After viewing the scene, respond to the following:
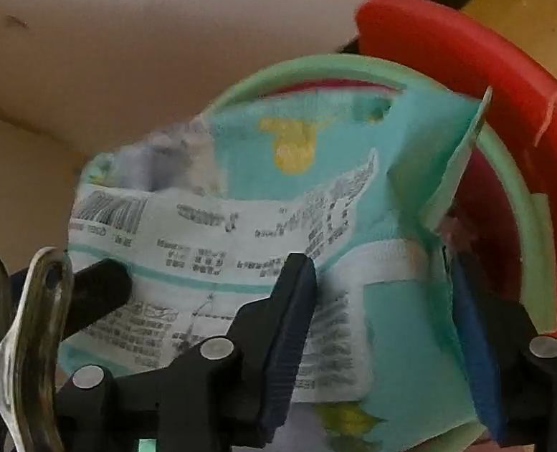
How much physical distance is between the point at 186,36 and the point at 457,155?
19.14 inches

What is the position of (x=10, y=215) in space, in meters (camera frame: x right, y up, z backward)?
(-0.284, -0.003, -0.402)

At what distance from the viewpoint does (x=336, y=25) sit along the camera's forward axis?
0.607m

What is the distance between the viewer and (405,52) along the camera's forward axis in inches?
9.75

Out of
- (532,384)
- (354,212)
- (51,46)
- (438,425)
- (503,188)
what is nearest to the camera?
(532,384)

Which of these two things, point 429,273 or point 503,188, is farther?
point 503,188

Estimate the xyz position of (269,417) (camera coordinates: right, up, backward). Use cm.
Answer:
(-0.3, -3.6, -7.8)

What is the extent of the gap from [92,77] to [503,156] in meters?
0.492

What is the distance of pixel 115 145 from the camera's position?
61.6 centimetres

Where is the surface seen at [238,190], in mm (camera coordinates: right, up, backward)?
(-17, 14, -182)

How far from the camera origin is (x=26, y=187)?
1.457 feet

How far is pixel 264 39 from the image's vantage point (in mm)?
577

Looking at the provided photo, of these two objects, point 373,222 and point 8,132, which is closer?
point 373,222

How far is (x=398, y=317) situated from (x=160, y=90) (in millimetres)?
546

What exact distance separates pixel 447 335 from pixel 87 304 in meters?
0.114

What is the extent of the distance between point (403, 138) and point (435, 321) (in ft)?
0.172

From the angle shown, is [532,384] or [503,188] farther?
[503,188]

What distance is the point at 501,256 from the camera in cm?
22.2

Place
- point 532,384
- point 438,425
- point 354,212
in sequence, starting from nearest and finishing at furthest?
point 532,384 < point 438,425 < point 354,212

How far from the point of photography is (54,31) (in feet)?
1.395

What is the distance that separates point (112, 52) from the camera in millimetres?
488

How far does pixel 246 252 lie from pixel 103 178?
8.5 cm

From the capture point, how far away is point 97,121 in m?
0.568
